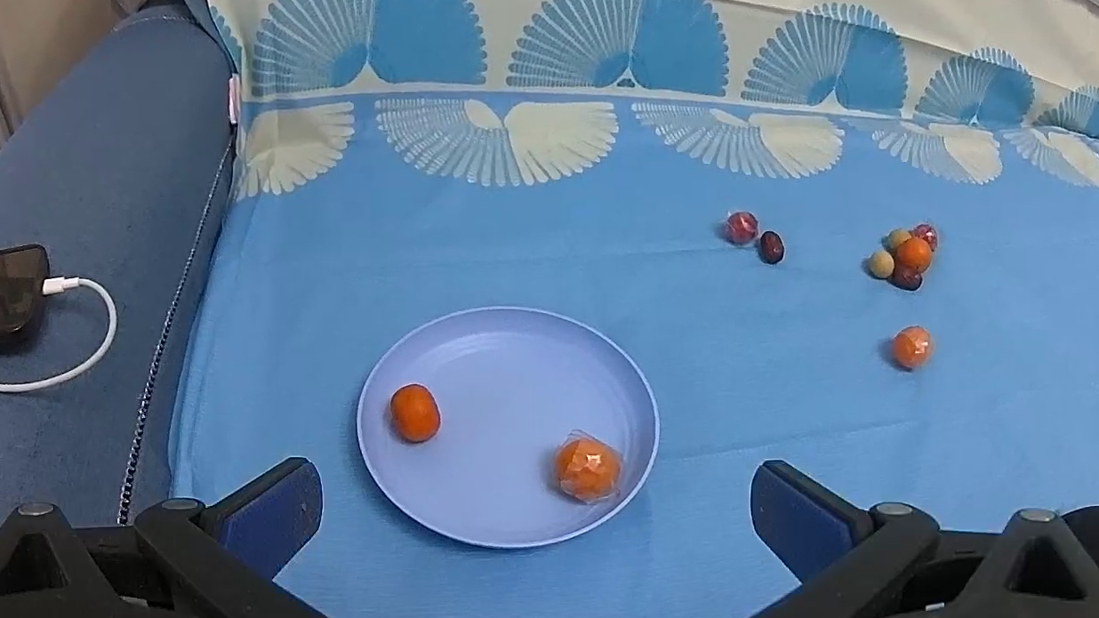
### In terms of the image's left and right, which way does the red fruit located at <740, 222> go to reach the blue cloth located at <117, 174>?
left

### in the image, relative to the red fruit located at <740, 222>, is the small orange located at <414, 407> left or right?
left

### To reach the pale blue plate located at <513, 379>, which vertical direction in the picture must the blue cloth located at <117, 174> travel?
down

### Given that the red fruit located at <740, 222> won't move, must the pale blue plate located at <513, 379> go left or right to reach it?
right

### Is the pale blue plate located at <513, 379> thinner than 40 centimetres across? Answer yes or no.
yes

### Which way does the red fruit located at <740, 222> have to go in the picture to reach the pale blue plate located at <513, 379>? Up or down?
down

